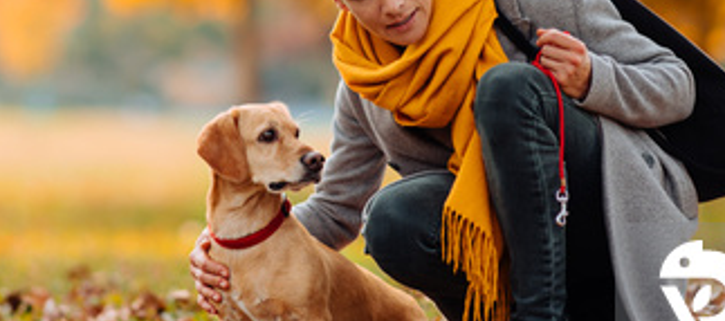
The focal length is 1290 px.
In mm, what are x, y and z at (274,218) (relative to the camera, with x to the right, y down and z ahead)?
(-267, 177, 3898)

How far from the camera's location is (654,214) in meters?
3.70

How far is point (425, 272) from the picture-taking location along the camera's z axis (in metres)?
3.91

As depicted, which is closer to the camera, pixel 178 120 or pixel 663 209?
pixel 663 209

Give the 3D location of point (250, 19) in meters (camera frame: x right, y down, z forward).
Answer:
(-2.06, -2.59, 23.44)

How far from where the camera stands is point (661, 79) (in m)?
3.72

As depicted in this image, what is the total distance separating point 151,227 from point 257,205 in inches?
341

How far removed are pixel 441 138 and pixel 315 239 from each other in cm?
51

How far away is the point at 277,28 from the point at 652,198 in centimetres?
5892

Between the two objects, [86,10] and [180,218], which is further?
[86,10]

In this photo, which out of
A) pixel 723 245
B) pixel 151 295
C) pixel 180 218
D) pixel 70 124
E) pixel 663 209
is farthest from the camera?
pixel 70 124

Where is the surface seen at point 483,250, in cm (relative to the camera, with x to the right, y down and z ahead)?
(34, 25, 370)

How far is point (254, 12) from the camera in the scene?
77.8ft

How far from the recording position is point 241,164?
3.89 m

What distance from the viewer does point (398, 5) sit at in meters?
3.63

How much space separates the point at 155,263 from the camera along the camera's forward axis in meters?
7.86

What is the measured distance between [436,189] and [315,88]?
66745 mm

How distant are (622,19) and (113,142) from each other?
32.9 meters

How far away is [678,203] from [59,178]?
680 inches

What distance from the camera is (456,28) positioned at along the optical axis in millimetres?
3690

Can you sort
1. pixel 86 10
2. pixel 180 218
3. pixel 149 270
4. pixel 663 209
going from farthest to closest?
1. pixel 86 10
2. pixel 180 218
3. pixel 149 270
4. pixel 663 209

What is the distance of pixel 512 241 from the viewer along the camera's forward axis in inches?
144
